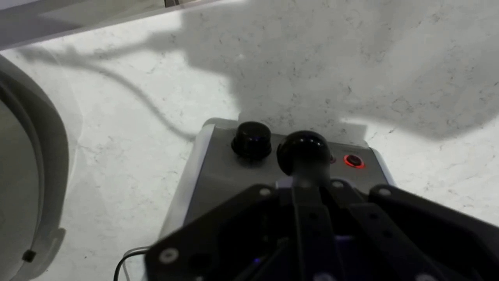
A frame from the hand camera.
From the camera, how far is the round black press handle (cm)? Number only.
16.8
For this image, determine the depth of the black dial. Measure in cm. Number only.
19.7
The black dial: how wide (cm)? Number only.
2.7
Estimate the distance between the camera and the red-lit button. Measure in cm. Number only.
21.3
